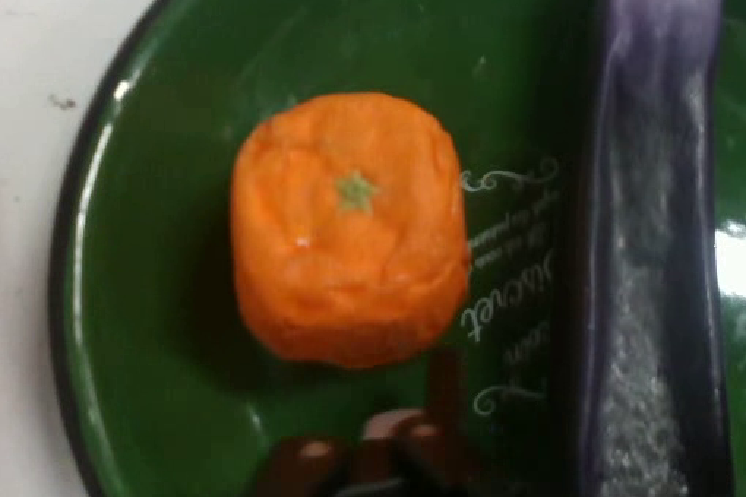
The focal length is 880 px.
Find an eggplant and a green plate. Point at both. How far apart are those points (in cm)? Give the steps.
Eggplant: at (660, 241), depth ≈ 20.2 cm
Green plate: at (174, 458), depth ≈ 20.1 cm
Gap in the image plane ≈ 12.0 cm
Depth gap = 20.2 - 20.1 = 0.1 cm
Distance = √(gap in the image plane² + depth gap²) = √(12.0² + 0.1²) = 12.0 cm
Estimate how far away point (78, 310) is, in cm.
18.8
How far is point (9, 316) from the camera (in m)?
0.214
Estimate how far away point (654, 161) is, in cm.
20.5
